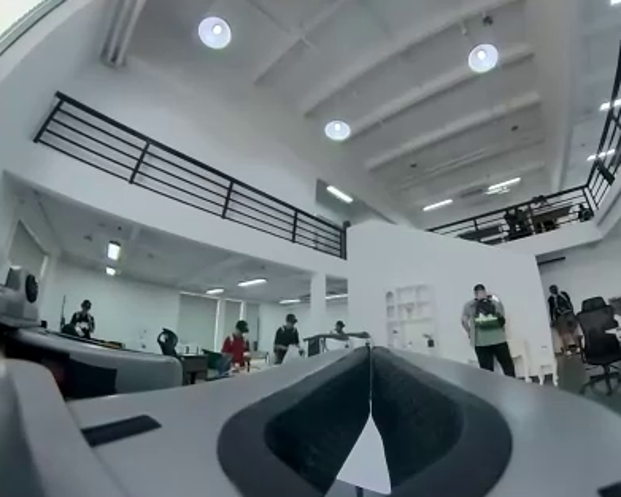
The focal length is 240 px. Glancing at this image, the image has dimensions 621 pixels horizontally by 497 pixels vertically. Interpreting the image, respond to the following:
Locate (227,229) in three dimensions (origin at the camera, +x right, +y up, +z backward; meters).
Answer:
(-1.311, 0.289, -3.874)

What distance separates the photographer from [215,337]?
824.4 cm

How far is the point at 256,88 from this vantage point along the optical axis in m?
4.656

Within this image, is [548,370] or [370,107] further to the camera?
[370,107]

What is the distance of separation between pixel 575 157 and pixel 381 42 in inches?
268.84

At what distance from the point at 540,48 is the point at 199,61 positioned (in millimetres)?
6665

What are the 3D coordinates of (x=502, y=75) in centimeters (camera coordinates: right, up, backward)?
(393.2, 382.9, -334.8)

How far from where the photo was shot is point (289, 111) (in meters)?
5.197

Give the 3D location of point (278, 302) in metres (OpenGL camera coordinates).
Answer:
(-1.209, -1.997, -9.104)

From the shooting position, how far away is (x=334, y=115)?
5.378m

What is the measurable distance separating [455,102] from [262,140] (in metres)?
4.480

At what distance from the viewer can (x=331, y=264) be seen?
515.4 cm

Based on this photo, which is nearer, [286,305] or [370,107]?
[370,107]

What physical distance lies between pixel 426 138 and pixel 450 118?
836 mm

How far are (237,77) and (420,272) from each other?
533.7 centimetres

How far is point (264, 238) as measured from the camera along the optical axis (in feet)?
13.994

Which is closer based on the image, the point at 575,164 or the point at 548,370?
the point at 548,370

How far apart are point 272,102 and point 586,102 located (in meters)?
7.619

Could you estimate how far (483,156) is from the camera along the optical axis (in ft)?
18.176

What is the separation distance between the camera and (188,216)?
11.449 ft

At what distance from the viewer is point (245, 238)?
4036mm
